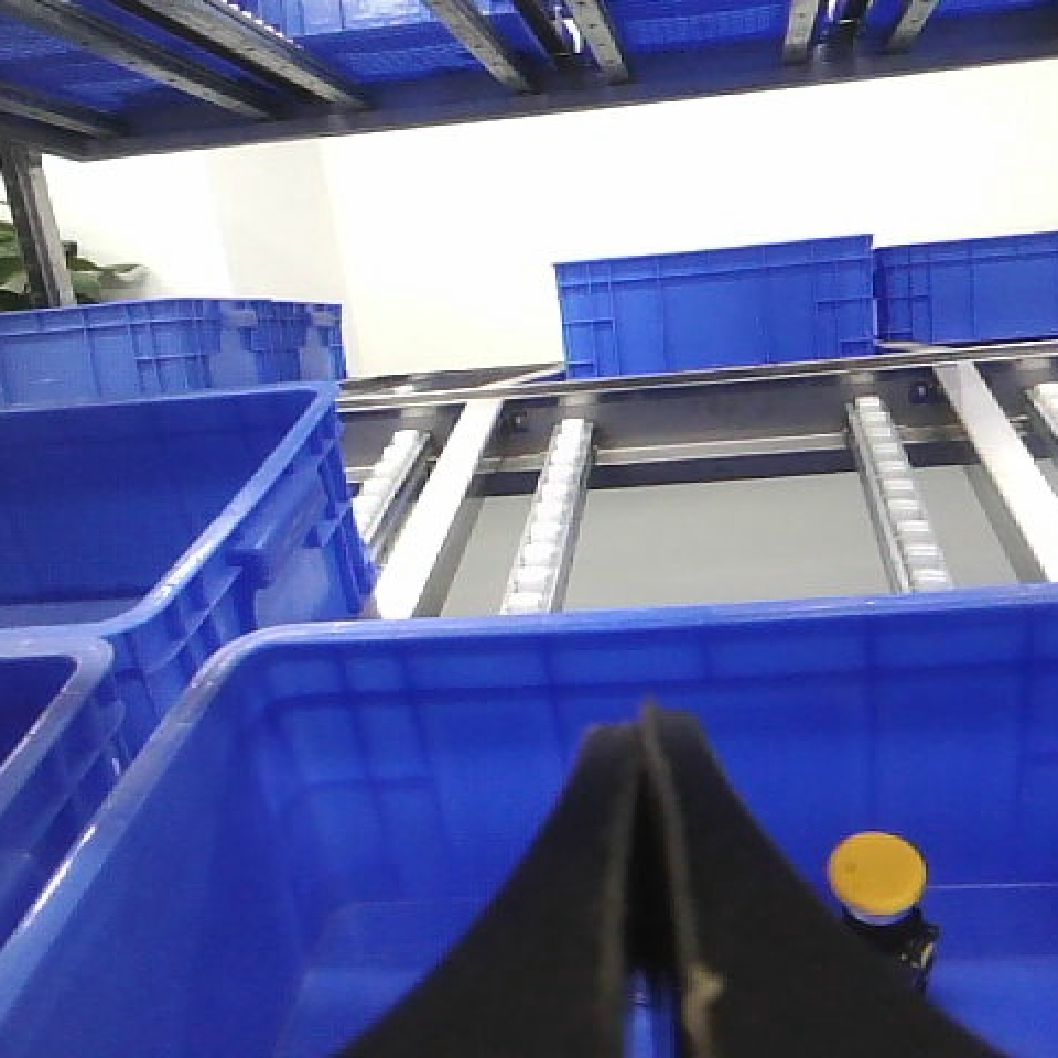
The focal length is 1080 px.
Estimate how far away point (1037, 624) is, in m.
0.451
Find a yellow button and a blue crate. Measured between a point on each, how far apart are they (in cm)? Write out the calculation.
Yellow button: pixel (876, 869), depth ≈ 43.7 cm
Blue crate: pixel (1048, 285), depth ≈ 180.3 cm
Offset across the image ≈ 78.7 cm
Depth offset = 180.3 - 43.7 = 136.6 cm
Total distance = √(offset across the image² + depth offset²) = √(78.7² + 136.6²) = 157.6 cm
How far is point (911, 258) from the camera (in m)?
1.828
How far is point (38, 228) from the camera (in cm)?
204.8
